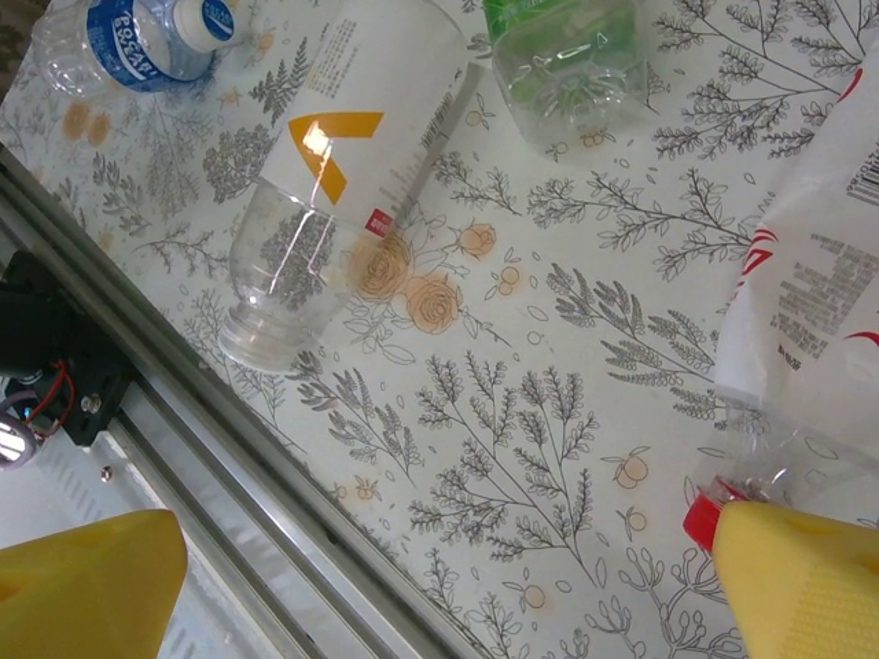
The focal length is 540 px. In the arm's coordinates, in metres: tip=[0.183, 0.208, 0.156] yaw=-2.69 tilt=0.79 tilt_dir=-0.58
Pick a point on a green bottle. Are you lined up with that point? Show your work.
Green bottle: pixel (569, 58)
Going straight down, the gripper lands at: (607, 480)
Offset right in the image ≈ 0.009 m (measured parallel to the ground, though from here the point appears left of the landing spot)
Offset up in the image ≈ 0.156 m
Image right, in the arm's axes = (cos(yaw), sin(yaw)) = (cos(-2.69), sin(-2.69)) = (-0.900, -0.436)
Image up, in the arm's axes = (-sin(yaw), cos(yaw)) = (0.436, -0.900)
Move = offset right × image right + offset up × image up = 0.009 × (-0.900, -0.436) + 0.156 × (0.436, -0.900) = (0.060, -0.144) m
New position = tip + move = (0.183, 0.208) + (0.060, -0.144) = (0.243, 0.064) m
Length of the move = √(0.060² + (-0.144)²) = 0.156 m
Lined up (within 0.02 m)? 0.156 ≥ 0.02, so no
